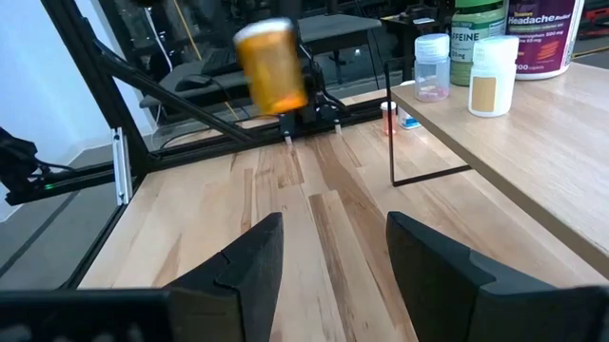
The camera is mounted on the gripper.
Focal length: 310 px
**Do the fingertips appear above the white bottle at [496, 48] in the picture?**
No.

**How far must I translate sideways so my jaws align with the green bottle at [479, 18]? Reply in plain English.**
It's 15 cm right.

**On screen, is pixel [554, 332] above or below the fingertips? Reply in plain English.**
Pixel [554, 332] appears below the fingertips in the image.

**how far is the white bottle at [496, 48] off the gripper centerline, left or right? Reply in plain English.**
Should be 14 cm right.

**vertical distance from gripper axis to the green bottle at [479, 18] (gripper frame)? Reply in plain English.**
About 9 cm up.

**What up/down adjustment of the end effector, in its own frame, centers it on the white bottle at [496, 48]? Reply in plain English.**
6 cm up relative to the gripper axis.

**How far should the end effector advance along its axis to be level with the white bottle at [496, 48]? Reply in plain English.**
17 cm ahead.

